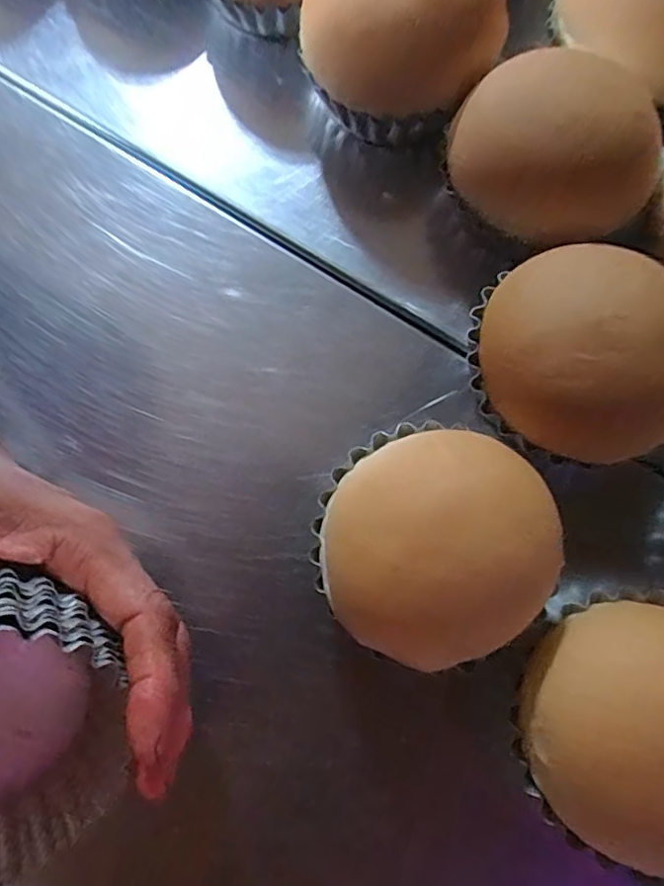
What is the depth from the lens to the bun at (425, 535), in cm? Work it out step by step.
Edges: (318, 550), (563, 550)
Physical size across the line of sight: about 9.9 cm
Apparent size = 563 - 318 = 245 px
Focal length: about 580 px
Depth = focal length * physical size / apparent size = 580 * 9.9 / 245 = 23.4 cm
